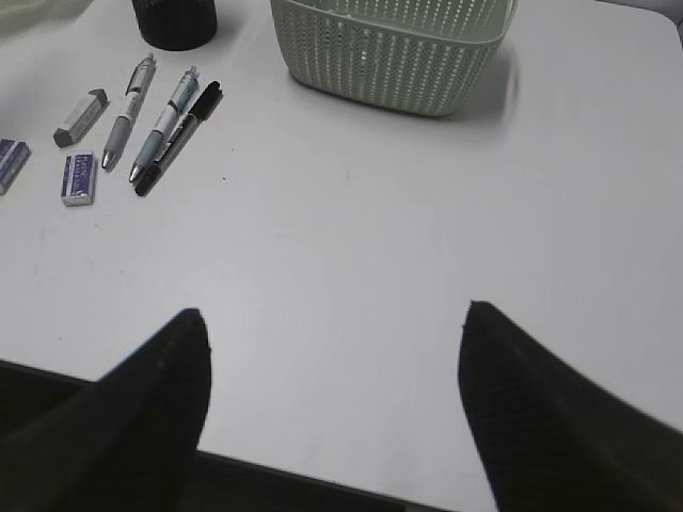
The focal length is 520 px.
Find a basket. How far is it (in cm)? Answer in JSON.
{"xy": [395, 47], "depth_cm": 42.2}
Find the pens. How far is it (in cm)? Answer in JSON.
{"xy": [164, 123], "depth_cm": 45.1}
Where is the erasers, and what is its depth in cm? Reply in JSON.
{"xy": [80, 176], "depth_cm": 41.1}
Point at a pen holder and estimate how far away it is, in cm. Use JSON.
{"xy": [174, 16], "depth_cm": 49.5}
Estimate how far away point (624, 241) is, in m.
0.421
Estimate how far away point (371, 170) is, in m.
0.448
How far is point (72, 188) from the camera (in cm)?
40.4
